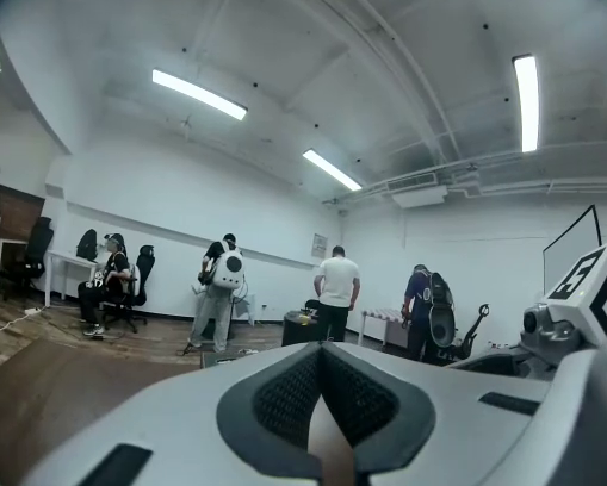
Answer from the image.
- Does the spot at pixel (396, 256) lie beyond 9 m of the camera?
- no
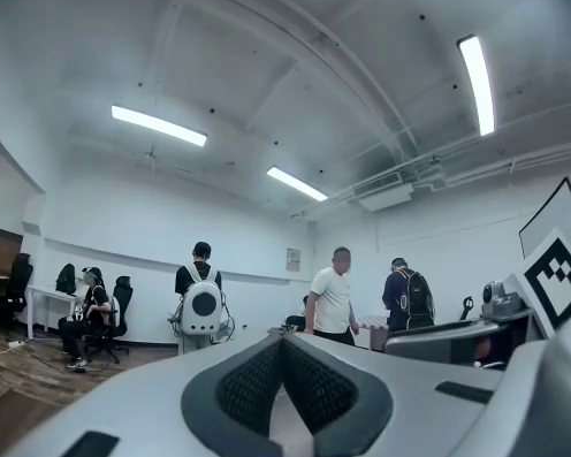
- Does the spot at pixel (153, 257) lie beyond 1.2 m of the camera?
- yes
